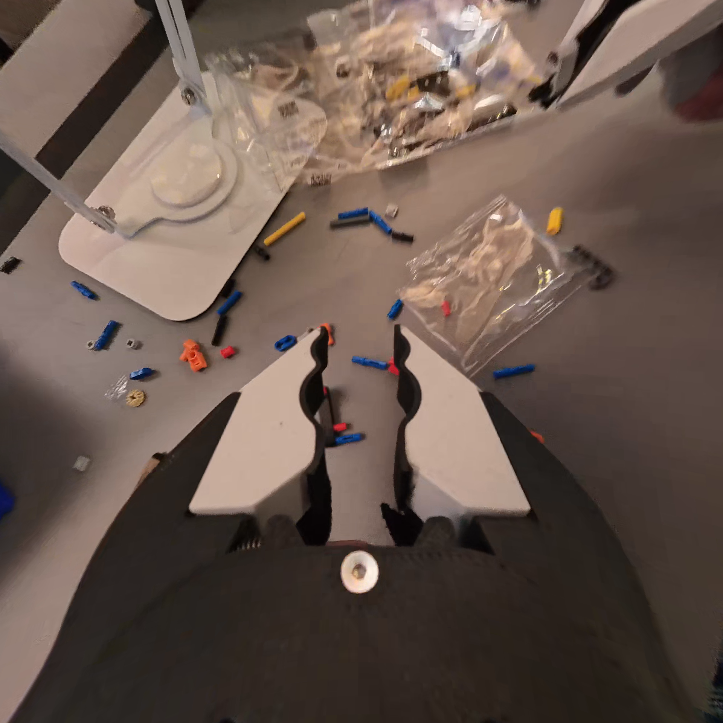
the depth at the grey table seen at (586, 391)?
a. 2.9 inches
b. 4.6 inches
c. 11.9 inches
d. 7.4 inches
d
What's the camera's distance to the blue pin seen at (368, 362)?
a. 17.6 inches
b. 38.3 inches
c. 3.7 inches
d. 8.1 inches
d
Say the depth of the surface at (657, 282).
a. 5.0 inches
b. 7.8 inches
b
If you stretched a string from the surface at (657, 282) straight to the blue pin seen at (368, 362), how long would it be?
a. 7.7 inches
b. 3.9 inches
a
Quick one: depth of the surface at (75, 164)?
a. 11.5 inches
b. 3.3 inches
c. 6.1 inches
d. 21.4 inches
a
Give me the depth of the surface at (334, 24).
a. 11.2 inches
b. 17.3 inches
a
